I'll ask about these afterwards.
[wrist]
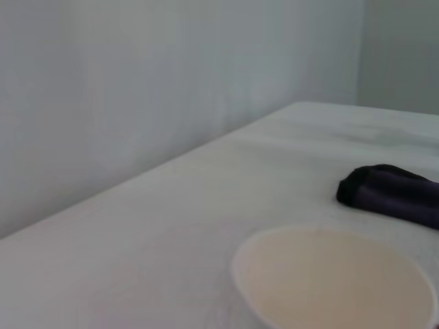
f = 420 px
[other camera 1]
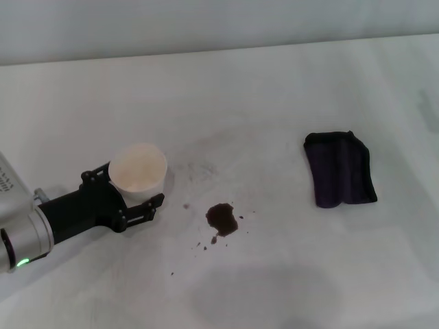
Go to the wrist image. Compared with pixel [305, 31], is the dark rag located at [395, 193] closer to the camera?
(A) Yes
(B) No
(A)

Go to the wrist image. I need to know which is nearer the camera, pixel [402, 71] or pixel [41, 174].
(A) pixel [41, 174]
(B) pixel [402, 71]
(A)

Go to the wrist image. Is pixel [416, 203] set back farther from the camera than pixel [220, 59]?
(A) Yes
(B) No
(B)

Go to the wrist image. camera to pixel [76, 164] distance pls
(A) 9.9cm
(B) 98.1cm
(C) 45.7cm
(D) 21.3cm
(C)

